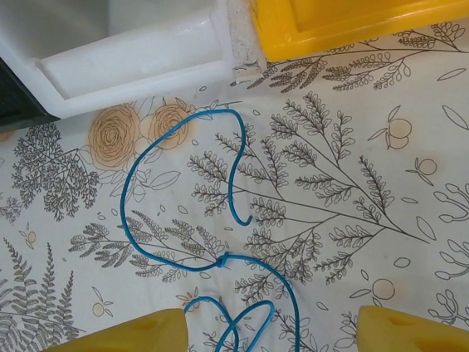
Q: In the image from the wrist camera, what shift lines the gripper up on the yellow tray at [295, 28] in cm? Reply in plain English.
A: 1.0cm right and 7.8cm up to line up with the yellow tray at [295, 28].
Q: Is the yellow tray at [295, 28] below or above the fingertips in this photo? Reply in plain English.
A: In the photo, the yellow tray at [295, 28] is above the fingertips.
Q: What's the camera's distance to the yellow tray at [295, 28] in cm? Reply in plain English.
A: Somewhere near 11.9cm.
